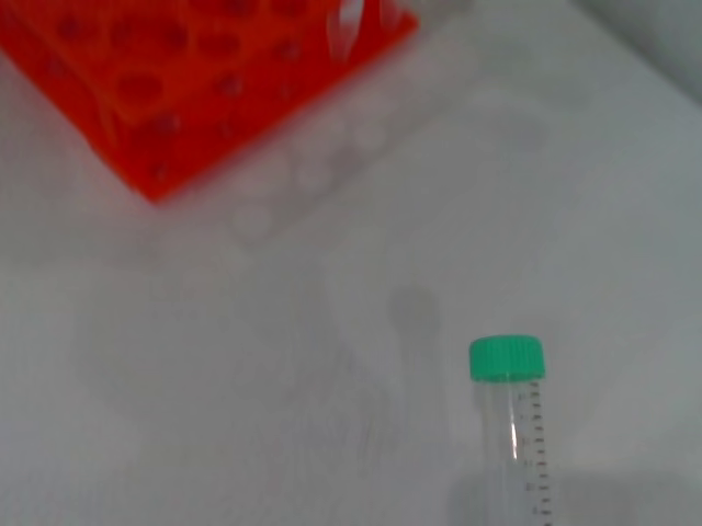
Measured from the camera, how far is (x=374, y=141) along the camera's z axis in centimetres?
32.2

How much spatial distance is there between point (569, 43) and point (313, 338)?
0.767 ft

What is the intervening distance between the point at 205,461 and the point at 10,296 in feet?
0.327

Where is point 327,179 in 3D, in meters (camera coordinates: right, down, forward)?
(-0.014, -0.040, 0.307)

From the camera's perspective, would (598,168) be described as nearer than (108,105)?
No

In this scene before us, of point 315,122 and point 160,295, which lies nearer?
point 160,295

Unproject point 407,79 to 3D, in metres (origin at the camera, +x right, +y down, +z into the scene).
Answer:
(0.025, -0.096, 0.345)

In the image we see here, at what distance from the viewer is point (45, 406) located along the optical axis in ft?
0.790

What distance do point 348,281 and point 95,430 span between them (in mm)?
113

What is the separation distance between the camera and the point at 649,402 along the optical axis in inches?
10.99

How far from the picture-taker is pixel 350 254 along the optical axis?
291mm

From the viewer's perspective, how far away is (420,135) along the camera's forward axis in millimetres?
329

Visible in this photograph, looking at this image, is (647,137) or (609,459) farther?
(647,137)

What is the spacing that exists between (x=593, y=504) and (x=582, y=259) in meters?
0.109

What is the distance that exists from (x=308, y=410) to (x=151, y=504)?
0.063 m

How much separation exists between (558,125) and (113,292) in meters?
0.232

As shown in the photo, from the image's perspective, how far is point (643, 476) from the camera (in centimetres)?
26.3

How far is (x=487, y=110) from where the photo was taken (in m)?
0.344

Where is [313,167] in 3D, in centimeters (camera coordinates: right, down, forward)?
(-2.1, -4.6, 30.9)

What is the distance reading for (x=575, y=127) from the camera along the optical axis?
13.69 inches

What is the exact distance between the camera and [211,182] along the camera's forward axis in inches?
11.66

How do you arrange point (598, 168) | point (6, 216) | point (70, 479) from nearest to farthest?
point (70, 479), point (6, 216), point (598, 168)

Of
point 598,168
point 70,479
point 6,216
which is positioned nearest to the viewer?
point 70,479
